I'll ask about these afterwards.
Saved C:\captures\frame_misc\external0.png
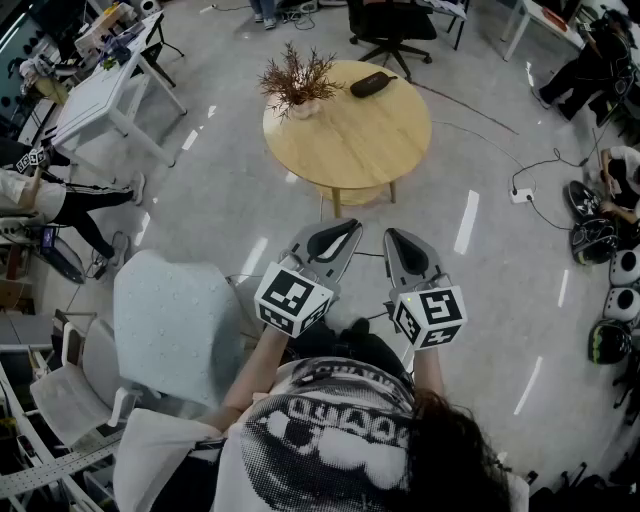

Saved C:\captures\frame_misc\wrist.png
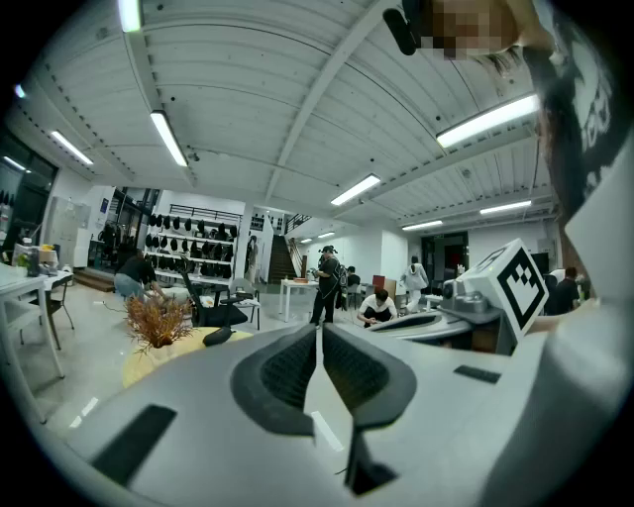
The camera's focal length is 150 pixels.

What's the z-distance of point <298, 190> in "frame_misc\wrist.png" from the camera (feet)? 11.1 feet
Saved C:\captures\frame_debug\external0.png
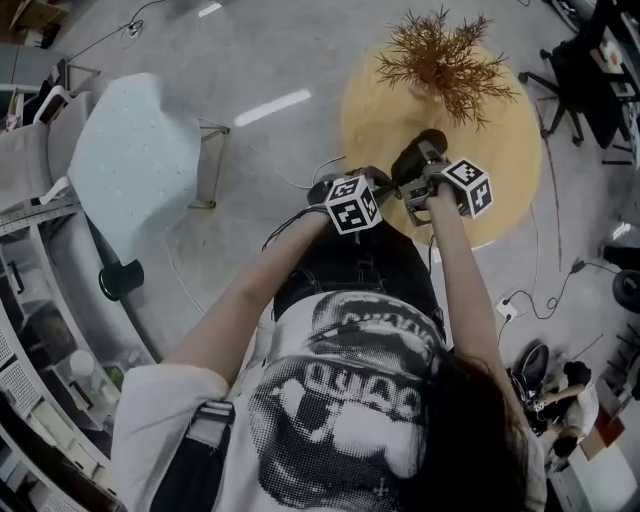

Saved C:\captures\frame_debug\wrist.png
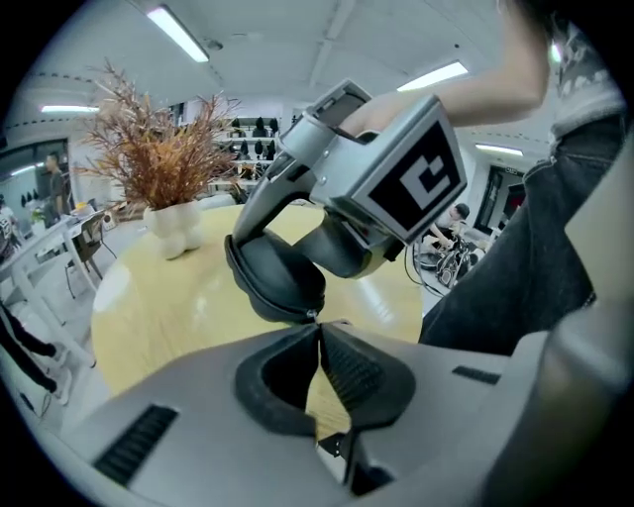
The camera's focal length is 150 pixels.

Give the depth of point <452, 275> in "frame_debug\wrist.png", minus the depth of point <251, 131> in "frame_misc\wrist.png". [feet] -1.1 feet
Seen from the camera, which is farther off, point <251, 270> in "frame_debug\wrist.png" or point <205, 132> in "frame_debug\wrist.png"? point <205, 132> in "frame_debug\wrist.png"
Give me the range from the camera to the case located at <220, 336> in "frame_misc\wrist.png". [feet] 1.7 feet
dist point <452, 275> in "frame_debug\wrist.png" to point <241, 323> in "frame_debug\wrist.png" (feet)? 6.3 feet
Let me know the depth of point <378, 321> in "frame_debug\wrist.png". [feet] 0.5 feet
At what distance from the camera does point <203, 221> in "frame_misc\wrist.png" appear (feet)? 8.4 feet
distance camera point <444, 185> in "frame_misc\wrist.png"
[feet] 7.7 feet
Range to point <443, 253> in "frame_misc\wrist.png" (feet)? 13.9 feet
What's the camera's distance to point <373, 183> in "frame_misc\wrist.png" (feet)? 7.1 feet
